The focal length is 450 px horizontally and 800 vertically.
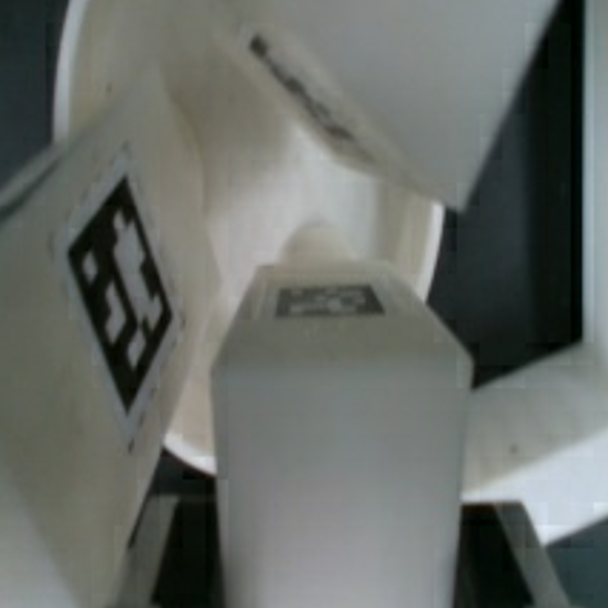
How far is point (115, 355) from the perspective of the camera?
77mm

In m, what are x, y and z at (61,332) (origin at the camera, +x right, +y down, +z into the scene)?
(-0.036, 0.002, 0.067)

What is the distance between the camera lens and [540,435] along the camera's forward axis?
0.144 m

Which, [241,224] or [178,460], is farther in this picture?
[178,460]

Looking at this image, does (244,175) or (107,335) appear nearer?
(107,335)

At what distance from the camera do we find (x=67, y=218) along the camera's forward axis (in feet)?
0.237

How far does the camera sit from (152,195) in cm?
9.7

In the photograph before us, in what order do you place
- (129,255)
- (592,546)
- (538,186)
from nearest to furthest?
(129,255) < (538,186) < (592,546)

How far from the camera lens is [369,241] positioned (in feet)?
0.468

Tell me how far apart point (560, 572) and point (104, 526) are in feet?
0.628

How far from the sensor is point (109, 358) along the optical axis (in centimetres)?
7.5

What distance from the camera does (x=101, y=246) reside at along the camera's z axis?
78 mm

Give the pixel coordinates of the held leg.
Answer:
[335,435]

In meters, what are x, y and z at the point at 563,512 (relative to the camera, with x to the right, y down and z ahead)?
(0.082, 0.037, 0.145)

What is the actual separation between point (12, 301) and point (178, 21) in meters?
0.080

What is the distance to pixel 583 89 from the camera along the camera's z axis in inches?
5.57

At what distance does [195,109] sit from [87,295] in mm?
66
